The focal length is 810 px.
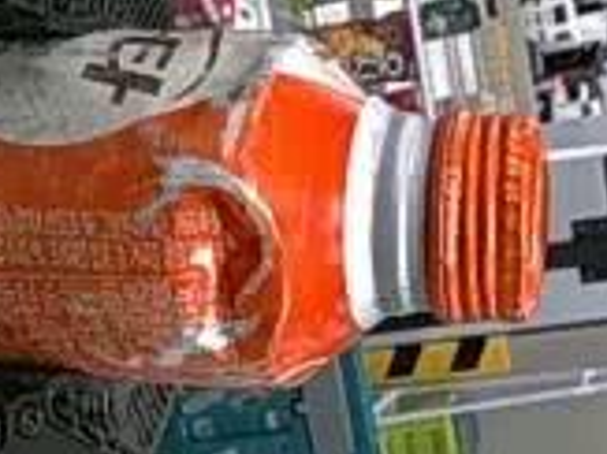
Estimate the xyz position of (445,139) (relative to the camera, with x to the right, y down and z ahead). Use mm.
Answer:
(24, -15, 135)

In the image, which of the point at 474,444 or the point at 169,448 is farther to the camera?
the point at 474,444

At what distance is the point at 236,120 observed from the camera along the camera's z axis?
128 mm

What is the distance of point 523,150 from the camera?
133mm

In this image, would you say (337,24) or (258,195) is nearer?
(258,195)

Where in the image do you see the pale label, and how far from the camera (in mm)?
(76, 83), 141 mm

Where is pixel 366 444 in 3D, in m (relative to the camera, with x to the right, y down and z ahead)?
(0.042, 0.139, 0.523)

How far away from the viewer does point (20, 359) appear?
15.3cm

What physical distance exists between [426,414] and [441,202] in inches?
76.02

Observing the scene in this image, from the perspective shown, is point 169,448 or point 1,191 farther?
point 169,448

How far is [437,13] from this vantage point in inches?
53.96

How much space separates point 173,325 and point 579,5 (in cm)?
894.2

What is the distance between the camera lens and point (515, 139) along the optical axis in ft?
0.44

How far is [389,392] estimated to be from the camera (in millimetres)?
2265

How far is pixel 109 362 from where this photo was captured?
0.475ft

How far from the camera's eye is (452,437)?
6.474ft

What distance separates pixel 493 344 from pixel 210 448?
177.0 cm

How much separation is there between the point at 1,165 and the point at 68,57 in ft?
0.07
